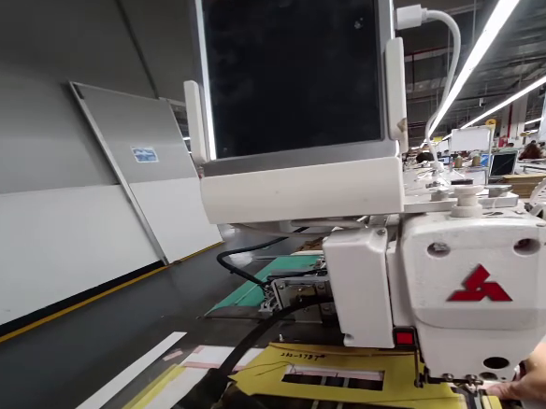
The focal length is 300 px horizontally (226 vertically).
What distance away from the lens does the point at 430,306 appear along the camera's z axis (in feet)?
0.571

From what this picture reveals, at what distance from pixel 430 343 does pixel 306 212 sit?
0.165 metres

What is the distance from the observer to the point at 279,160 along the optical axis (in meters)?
0.236

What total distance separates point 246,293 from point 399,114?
1.788ft

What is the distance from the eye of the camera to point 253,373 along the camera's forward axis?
1.122 feet

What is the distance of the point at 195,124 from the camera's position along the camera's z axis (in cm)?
26.4

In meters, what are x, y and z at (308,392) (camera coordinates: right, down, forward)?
(0.035, 0.281, 0.286)

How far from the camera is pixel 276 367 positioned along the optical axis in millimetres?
344

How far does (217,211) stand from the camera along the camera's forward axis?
0.248m

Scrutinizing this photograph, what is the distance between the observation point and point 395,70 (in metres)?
0.203

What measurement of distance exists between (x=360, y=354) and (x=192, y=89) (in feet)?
1.319

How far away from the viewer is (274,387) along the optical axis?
1.002 feet

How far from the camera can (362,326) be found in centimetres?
20.9

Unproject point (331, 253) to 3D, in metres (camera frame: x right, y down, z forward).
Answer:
(0.041, 0.046, 0.204)

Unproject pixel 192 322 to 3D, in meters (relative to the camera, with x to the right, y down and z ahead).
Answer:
(-0.149, 0.289, 0.538)
